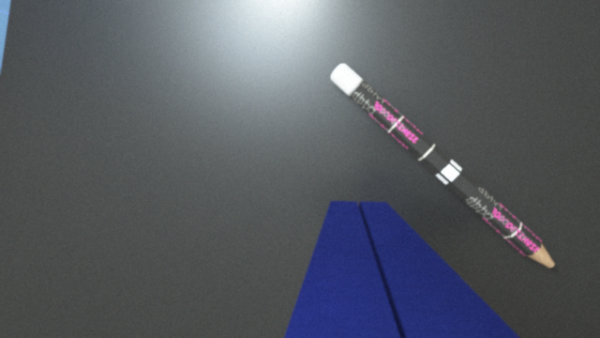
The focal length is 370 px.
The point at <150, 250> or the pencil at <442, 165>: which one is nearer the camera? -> the pencil at <442, 165>
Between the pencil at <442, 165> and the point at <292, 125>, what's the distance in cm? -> roughly 6.9 cm
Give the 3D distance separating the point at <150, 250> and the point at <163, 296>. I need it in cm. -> roughly 2.6 cm
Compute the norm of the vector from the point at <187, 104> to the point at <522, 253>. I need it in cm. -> roughly 16.6 cm
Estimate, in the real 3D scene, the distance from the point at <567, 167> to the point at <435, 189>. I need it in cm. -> roughly 5.2 cm
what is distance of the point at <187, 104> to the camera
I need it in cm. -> roughly 18.5 cm
